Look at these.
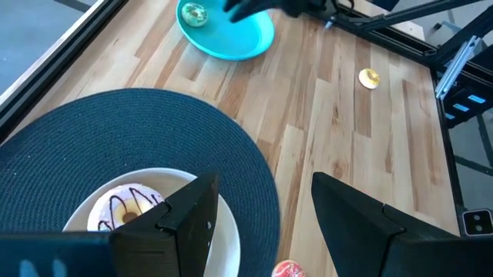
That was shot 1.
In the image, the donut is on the left.
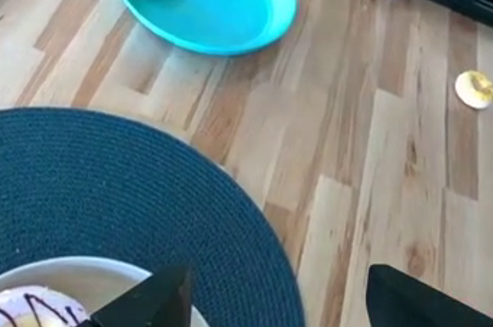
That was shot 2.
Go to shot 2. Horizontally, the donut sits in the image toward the left.
